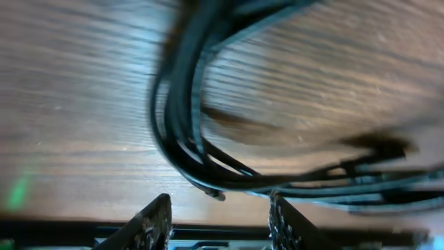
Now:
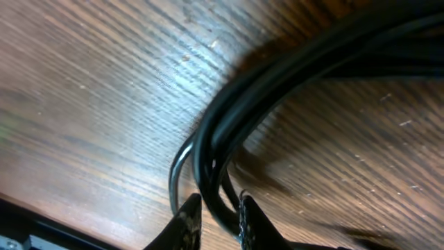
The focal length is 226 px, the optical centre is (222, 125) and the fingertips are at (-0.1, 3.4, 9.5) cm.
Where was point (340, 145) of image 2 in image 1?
[300, 65]
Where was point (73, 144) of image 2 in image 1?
[83, 157]
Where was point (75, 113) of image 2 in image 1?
[67, 132]
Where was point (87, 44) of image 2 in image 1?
[37, 71]
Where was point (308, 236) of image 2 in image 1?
[317, 158]
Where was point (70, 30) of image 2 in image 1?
[15, 64]
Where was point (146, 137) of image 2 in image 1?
[134, 127]
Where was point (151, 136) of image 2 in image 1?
[139, 125]
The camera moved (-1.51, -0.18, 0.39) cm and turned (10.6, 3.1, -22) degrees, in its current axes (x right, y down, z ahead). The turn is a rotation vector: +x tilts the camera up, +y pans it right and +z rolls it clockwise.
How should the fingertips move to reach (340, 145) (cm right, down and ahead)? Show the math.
Match in image 1: (300, 65)
Lens distortion: small
Corrected for the turn = (300, 65) rotated by (-10.6, -3.1, 22) degrees = (294, 138)
Shift in x = 294 - 340 = -46 px
Pixels from centre = 294 - 222 = 72 px
Depth = (focal length * move right - pixels from centre * move ahead) / shift = (226 * (-1.51) - 72 * 0.39) / (-46) = (-341.26 - 28.08) / (-46) = -369.34 / (-46) = 8.0 cm
Right of the camera = (x - centre x) * depth / focal length = (340 - 222) * 8.0 / 226 = 4.2 cm
Down from the camera = (y - centre y) * depth / focal length = (145 - 125) * 8.0 / 226 = 0.7 cm
From the fingertips = (right, down, depth) - fingertips = (4.2, 0.7, 8.0) - (-0.1, 3.4, 9.5) = (4.3, -2.7, -1.5) cm
Between the fingers? no
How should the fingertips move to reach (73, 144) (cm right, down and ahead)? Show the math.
Match in image 1: (83, 157)
Lens distortion: small
Corrected for the turn = (83, 157) rotated by (-10.6, -3.1, 22) degrees = (52, 141)
Shift in x = 52 - 73 = -21 px
Pixels from centre = 52 - 222 = -170 px
Depth = (focal length * move right - pixels from centre * move ahead) / shift = (226 * (-1.51) - (-170) * 0.39) / (-21) = (-341.26 - (-66.3)) / (-21) = -274.96 / (-21) = 13.1 cm
Right of the camera ~ -8.8 cm
Down from the camera ~ 1.1 cm
From the fingertips = (right, down, depth) - fingertips = (-8.8, 1.1, 13.1) - (-0.1, 3.4, 9.5) = (-8.7, -2.3, 3.6) cm
Between the fingers? no
